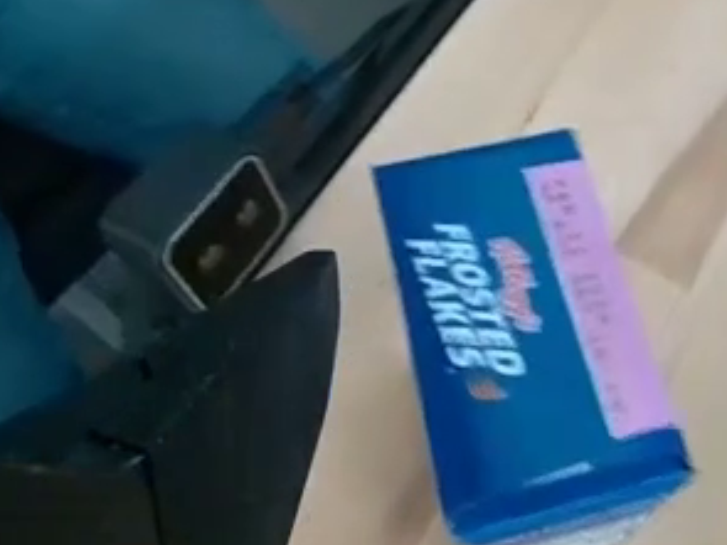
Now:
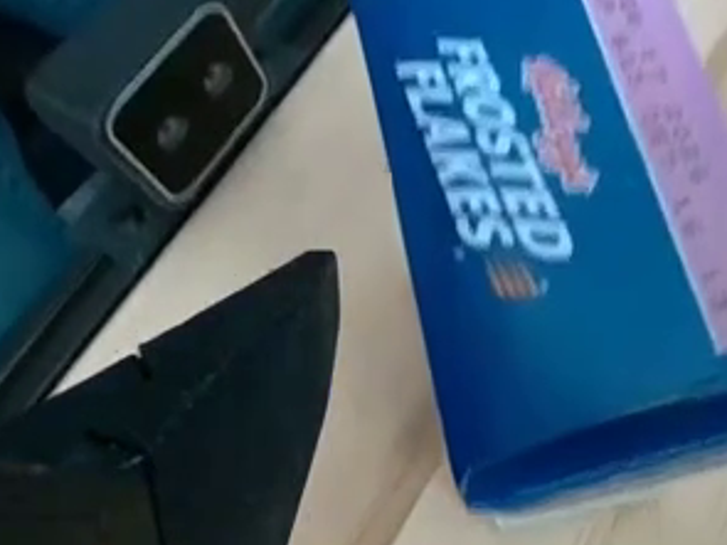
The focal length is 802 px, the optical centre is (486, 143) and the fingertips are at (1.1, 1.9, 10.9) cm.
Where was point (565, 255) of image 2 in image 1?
[519, 373]
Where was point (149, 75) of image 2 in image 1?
[200, 213]
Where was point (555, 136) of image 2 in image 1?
[513, 293]
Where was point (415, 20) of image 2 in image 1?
[419, 207]
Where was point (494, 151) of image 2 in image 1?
[472, 303]
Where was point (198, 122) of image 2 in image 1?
[231, 248]
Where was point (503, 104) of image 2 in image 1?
[480, 271]
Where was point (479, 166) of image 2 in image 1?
[462, 312]
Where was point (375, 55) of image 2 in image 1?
[393, 233]
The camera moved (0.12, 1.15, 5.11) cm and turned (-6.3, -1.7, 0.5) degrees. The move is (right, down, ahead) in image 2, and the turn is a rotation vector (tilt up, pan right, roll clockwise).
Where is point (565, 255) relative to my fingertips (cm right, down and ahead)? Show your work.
Match in image 1: (519, 373)
Lens distortion: small
Corrected for the turn = (519, 373) rotated by (6.3, 1.7, -0.5) degrees = (543, 280)
Disparity in y = 280 - 255 = 25 px
Pixels from centre = 280 - 143 = 137 px
Depth = (focal length × move down - pixels from centre × move ahead) / disparity = (802 × 1.15 - 137 × 5.11) / 25 = (922.3 - 700.07) / 25 = 222.23 / 25 = 8.9 cm
Right of the camera = (x - centre x) × depth / focal length = (565 - 486) × 8.9 / 802 = 0.9 cm
Down from the camera = (y - centre y) × depth / focal length = (255 - 143) × 8.9 / 802 = 1.2 cm
From the fingertips = (right, down, depth) - fingertips = (0.9, 1.2, 8.9) - (1.1, 1.9, 10.9) = (-0.2, -0.7, -2.0) cm
If I closed now, would that point be between the fingertips? maybe
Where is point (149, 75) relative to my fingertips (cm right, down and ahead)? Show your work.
Match in image 1: (200, 213)
Lens distortion: small
Corrected for the turn = (200, 213) rotated by (6.3, 1.7, -0.5) degrees = (228, 127)
Disparity in x = 228 - 149 = 79 px
Pixels from centre = 228 - 486 = -258 px
Depth = (focal length × move right - pixels from centre × move ahead) / disparity = (802 × 0.12 - (-258) × 5.11) / 79 = (96.24 - (-1318.38)) / 79 = 1414.62 / 79 = 17.9 cm
Right of the camera = (x - centre x) × depth / focal length = (149 - 486) × 17.9 / 802 = -7.5 cm
Down from the camera = (y - centre y) × depth / focal length = (75 - 143) × 17.9 / 802 = -1.5 cm
From the fingertips = (right, down, depth) - fingertips = (-7.5, -1.5, 17.9) - (1.1, 1.9, 10.9) = (-8.6, -3.4, 7.0) cm
If I closed now, would that point be between the fingertips? no
